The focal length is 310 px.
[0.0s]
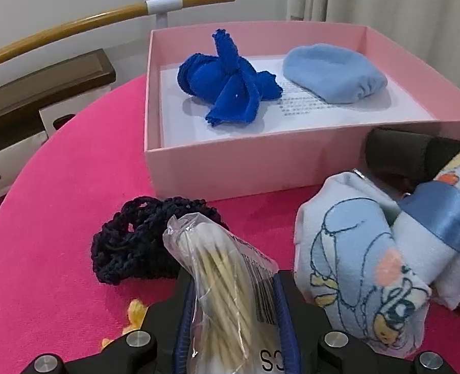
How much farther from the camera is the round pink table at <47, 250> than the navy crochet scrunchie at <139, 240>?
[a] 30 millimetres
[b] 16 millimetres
[a]
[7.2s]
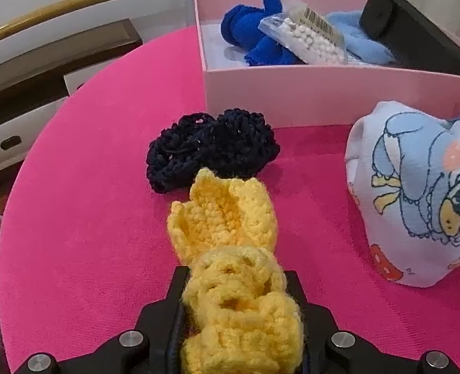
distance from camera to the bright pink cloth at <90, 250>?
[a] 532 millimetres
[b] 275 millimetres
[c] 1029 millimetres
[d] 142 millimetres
[d]
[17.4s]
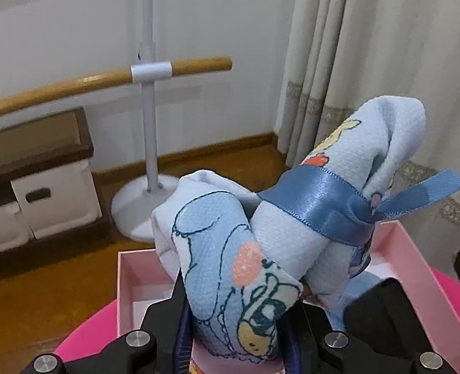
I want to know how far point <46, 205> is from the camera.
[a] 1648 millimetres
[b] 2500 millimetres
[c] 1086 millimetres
[c]
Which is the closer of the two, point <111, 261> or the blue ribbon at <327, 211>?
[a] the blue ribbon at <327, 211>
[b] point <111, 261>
[a]
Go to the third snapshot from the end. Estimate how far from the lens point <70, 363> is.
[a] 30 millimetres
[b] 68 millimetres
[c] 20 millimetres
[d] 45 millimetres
[b]
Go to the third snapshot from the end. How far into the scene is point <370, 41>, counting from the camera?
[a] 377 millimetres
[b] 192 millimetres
[a]
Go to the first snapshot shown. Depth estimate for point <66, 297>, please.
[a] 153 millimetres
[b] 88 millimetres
[a]
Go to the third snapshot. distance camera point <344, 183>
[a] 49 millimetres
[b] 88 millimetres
[b]
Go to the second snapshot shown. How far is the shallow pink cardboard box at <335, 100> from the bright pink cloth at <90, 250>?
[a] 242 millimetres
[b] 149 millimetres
[b]
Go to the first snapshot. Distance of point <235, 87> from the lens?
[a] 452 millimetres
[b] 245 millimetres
[b]
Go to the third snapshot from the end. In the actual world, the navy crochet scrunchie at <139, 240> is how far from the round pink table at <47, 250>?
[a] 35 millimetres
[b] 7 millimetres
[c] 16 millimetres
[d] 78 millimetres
[d]
